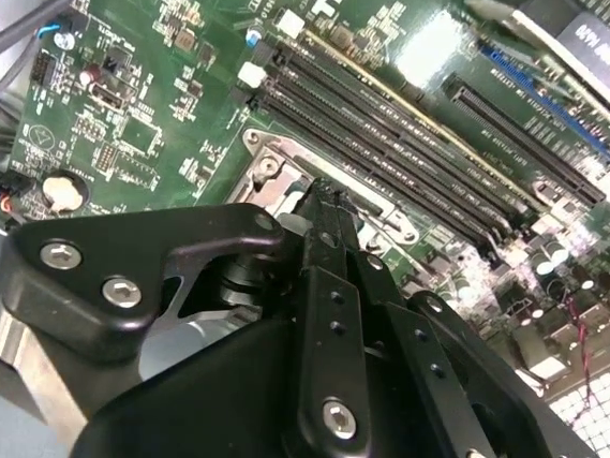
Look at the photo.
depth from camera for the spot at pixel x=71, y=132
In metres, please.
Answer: 0.198 metres
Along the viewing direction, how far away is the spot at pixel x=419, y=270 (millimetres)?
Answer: 229 millimetres
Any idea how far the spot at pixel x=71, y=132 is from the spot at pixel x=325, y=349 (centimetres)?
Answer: 18.1 centimetres
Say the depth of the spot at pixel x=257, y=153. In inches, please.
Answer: 7.7 inches
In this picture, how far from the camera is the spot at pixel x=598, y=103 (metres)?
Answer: 0.111 metres
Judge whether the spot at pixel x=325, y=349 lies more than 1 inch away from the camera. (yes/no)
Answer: Yes
